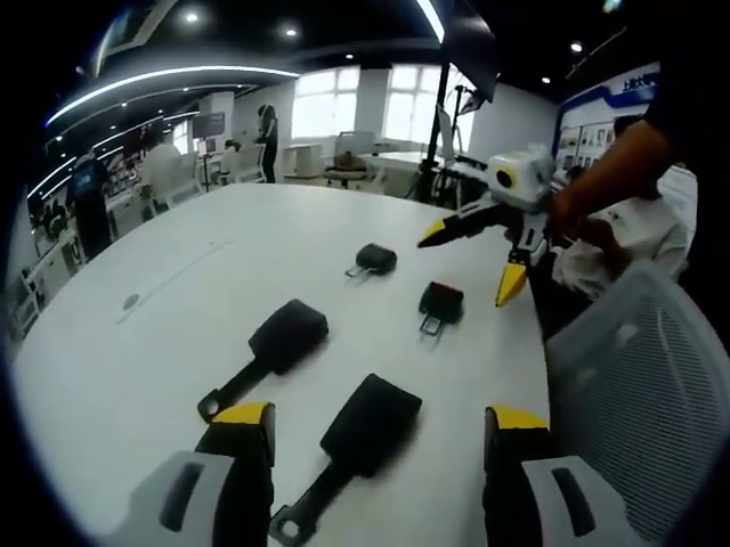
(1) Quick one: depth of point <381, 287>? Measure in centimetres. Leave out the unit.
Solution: 31.9
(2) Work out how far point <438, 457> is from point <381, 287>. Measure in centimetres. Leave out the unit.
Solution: 21.9
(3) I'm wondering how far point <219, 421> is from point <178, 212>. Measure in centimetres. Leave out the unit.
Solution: 86.9
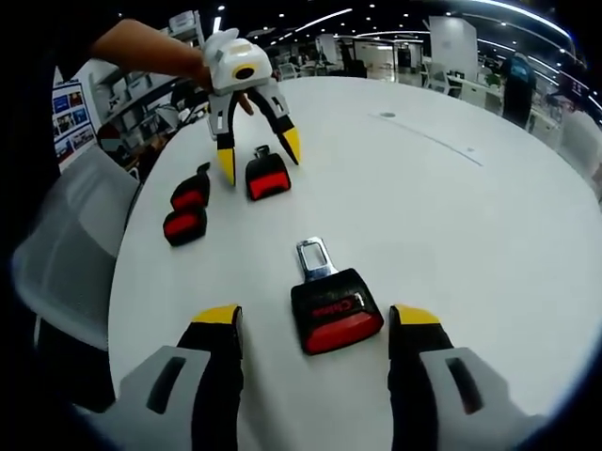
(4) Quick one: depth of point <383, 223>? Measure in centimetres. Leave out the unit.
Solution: 17.5
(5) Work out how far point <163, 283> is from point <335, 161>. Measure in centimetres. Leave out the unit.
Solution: 26.5
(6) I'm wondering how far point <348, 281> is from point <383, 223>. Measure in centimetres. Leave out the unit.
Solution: 8.6
